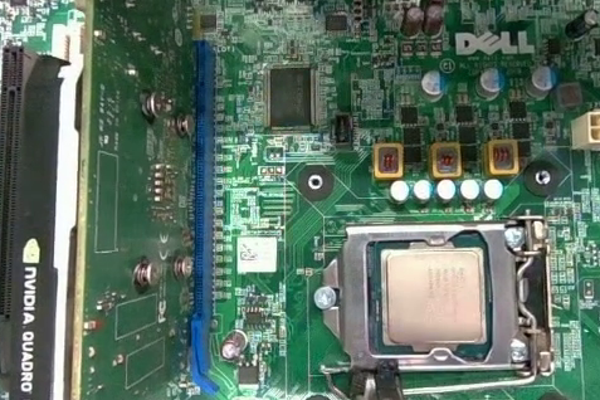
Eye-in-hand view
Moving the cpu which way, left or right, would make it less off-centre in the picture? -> Left
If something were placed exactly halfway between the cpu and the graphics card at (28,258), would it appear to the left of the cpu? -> Yes
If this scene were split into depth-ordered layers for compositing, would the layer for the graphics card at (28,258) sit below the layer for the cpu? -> No
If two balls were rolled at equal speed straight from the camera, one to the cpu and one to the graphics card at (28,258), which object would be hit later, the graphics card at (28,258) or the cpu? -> The cpu
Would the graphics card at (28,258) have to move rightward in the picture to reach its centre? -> Yes
